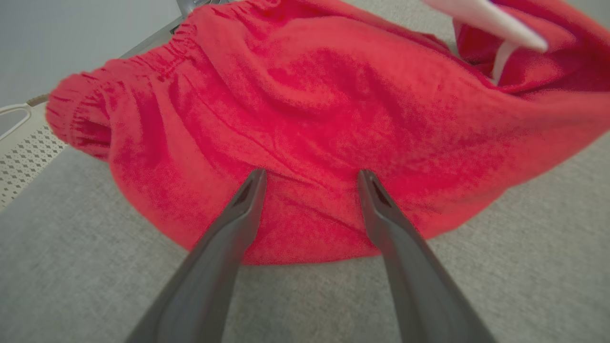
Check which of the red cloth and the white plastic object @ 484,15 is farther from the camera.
The red cloth
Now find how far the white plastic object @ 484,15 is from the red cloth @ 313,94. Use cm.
6.8cm
